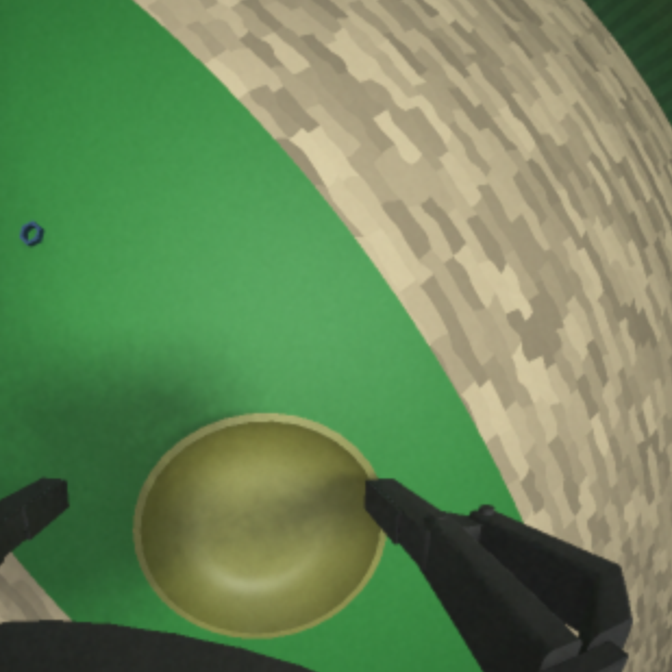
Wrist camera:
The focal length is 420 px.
> How much deeper does the spot at pixel 629,436 sit in the image than the bowl seen at 257,525 in centimetres?
6.2
> What's the distance to the nut seen at 27,229 from the camera position in centimetres?
14.1
> Is it the case that the spot at pixel 46,264 is closer to the camera than the spot at pixel 555,381?
yep
> The spot at pixel 351,455 and the spot at pixel 407,205: which is further from the camera?
spot at pixel 407,205
> What's the distance between the spot at pixel 407,205 and the spot at pixel 92,57 in centimetres?
17.1
> I need to know: is the spot at pixel 92,57 over 8 cm from the camera?
yep
> What's the depth to the spot at pixel 179,509 in centimetres?
15.2
> Please estimate how far the nut seen at 27,229 lies from the bowl seen at 257,525. I need it in centimetres.
16.4
